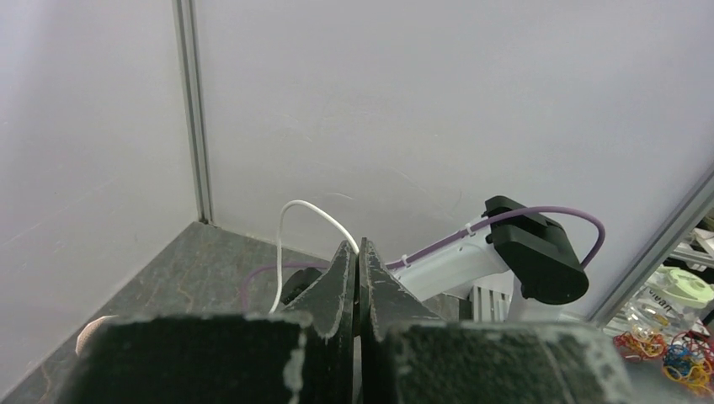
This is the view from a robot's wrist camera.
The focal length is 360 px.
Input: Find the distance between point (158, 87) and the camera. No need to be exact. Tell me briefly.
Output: Looking through the camera, point (158, 87) is about 71 centimetres away.
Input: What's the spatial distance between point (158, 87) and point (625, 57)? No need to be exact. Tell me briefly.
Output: distance from point (158, 87) to point (625, 57) is roughly 84 centimetres
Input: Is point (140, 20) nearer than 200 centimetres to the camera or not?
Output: Yes
